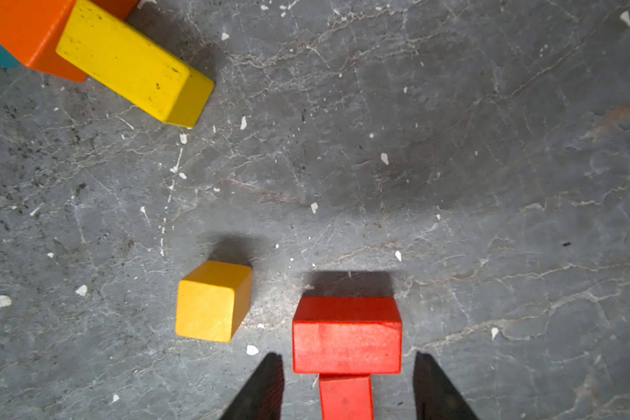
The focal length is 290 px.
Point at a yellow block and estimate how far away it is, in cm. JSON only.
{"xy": [100, 45], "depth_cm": 13.5}
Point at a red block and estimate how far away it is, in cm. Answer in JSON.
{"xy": [346, 392], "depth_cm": 16.1}
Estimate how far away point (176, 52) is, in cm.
16.2
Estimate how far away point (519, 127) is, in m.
0.169
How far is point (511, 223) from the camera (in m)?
0.177
